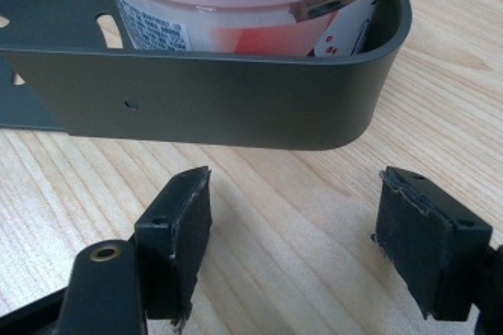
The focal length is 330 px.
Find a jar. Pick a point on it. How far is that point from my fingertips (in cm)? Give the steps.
Where the fingertips would meet: at (288, 196), depth ≈ 11.2 cm
Jar: at (245, 20), depth ≈ 8.4 cm
Forward = object depth - fingertip depth = 8.4 - 11.2 = -2.8 cm
Right of the fingertips ≈ -1.3 cm
Down from the fingertips ≈ -4.7 cm
Distance = √(forward² + right² + down²) = √((-2.8)² + (-1.3)² + (-4.7)²) = 5.6 cm
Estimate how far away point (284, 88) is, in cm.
9.7
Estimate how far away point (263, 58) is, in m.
0.09
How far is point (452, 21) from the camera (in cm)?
16.1
